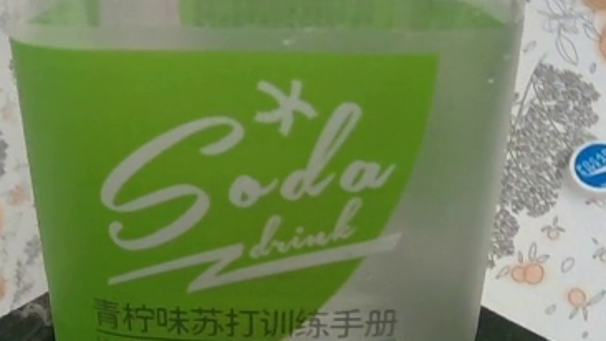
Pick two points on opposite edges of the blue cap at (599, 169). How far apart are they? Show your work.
Real size ≈ 2.9 cm
Edge pixels: (599, 141), (599, 194)
Size in pixels = 194 − 141 = 53 px
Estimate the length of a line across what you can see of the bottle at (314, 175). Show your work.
Real size ≈ 5.6 cm
Edge pixels: (32, 175), (499, 175)
Size in pixels = 499 − 32 = 467 px
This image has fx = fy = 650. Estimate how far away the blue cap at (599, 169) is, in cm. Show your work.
Distance = focal length × real size / size in pixels = 650 × 2.9 / 53 = 35.6 cm
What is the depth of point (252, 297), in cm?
7.3
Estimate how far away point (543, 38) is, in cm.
38.5
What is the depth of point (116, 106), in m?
0.067
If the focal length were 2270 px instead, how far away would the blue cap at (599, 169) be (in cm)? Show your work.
Distance = focal length × real size / size in pixels = 2270 × 2.9 / 53 = 124.2 cm
